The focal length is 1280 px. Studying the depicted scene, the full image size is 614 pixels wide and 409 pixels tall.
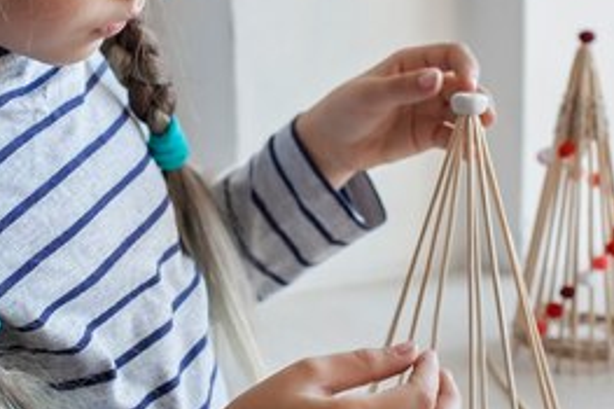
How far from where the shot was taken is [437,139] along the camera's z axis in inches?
35.3

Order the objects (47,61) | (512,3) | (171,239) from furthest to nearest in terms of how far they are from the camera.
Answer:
(512,3)
(171,239)
(47,61)

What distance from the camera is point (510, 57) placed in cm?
113

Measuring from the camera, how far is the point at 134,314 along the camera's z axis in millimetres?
780

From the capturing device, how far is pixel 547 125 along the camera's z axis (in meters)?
1.14

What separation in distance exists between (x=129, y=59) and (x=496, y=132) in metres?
0.42

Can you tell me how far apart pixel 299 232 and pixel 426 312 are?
200mm

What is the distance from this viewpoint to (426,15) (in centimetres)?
114

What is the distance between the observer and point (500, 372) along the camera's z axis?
3.11 ft

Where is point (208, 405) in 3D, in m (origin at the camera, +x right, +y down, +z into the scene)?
(-0.06, 0.13, 0.83)

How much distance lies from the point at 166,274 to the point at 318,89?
0.31 meters

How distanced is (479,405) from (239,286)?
0.19 meters

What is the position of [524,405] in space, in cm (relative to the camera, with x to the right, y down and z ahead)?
(15, 14, 89)

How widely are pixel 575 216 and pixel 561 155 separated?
0.16ft

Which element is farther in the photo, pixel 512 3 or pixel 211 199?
pixel 512 3

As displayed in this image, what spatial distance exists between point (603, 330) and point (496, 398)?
12 cm

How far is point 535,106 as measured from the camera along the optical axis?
44.6 inches

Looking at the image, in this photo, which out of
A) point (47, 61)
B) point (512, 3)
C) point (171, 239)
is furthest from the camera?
point (512, 3)

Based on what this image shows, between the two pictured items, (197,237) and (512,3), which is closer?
(197,237)

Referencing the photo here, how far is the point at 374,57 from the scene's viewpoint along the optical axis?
112 cm

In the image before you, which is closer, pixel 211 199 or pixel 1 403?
pixel 1 403

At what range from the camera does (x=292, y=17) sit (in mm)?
1066

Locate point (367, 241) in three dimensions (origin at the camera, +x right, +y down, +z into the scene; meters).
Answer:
(0.05, 0.03, 1.17)
